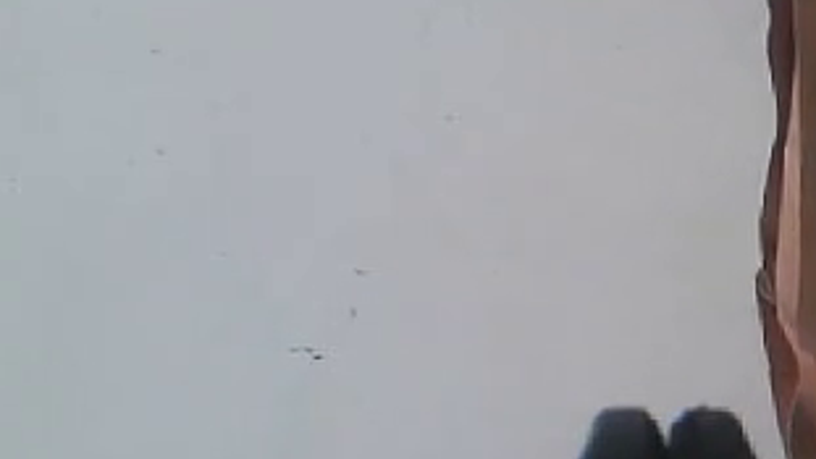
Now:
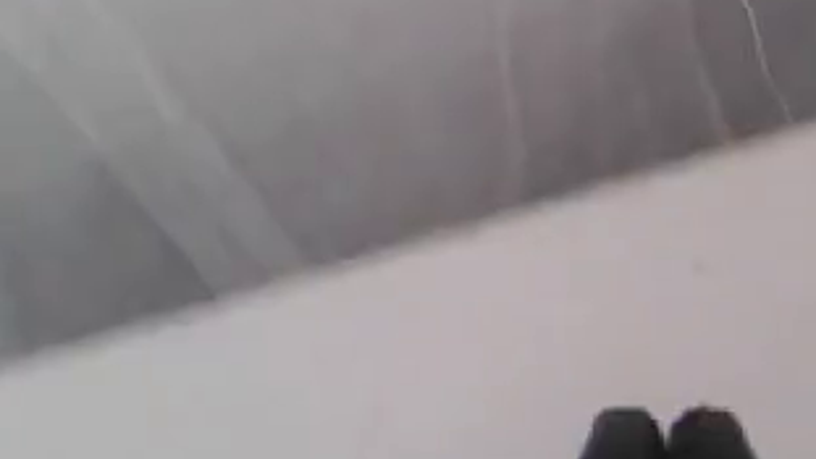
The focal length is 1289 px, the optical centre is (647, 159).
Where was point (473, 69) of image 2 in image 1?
out of view
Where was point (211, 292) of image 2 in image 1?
out of view
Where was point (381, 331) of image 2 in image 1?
out of view
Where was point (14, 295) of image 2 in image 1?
out of view
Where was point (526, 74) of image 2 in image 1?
out of view
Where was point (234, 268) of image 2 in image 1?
out of view
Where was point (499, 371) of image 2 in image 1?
out of view
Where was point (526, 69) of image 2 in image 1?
out of view
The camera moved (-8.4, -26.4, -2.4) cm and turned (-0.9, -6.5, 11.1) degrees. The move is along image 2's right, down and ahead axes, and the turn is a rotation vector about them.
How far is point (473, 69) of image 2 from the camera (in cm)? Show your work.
Same point in image 1: out of view, so can't triangulate
Estimated depth ≈ 68.9 cm
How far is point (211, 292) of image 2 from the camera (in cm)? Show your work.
Same point in image 1: out of view, so can't triangulate
Estimated depth ≈ 76.8 cm
